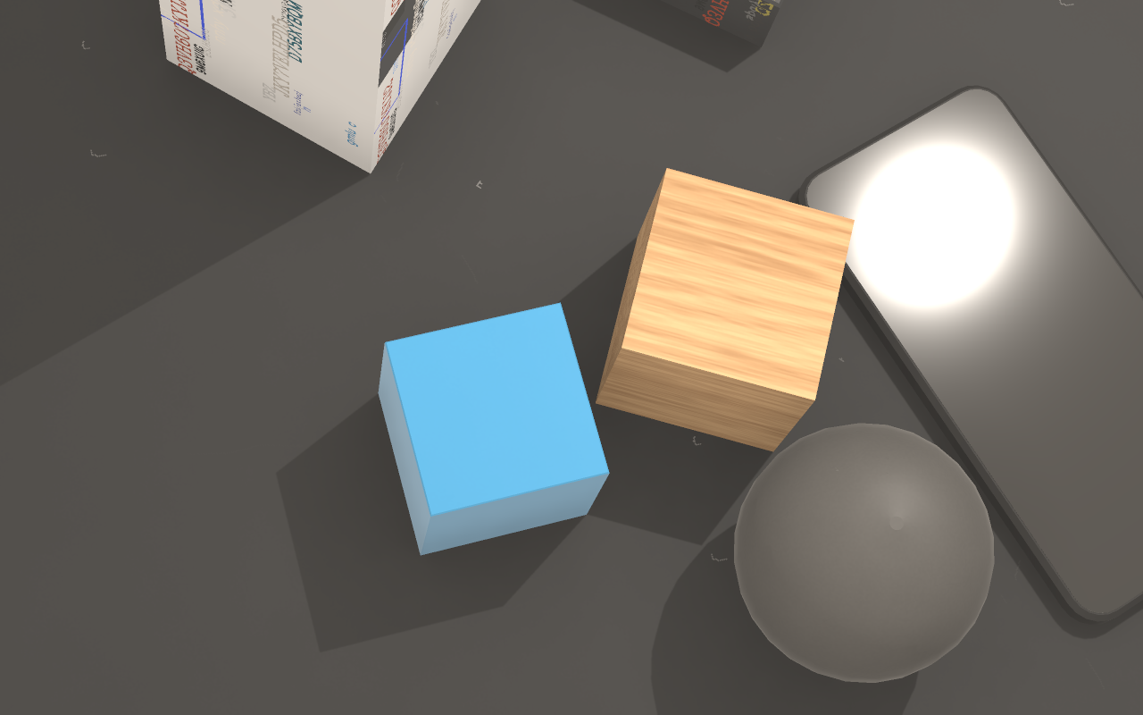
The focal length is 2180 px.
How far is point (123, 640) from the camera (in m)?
0.569
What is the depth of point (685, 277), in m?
0.562
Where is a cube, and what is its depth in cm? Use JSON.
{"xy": [726, 311], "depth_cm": 56.1}
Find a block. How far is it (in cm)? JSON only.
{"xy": [490, 427], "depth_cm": 54.9}
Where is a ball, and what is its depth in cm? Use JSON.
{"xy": [863, 552], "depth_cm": 53.2}
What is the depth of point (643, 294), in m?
0.560
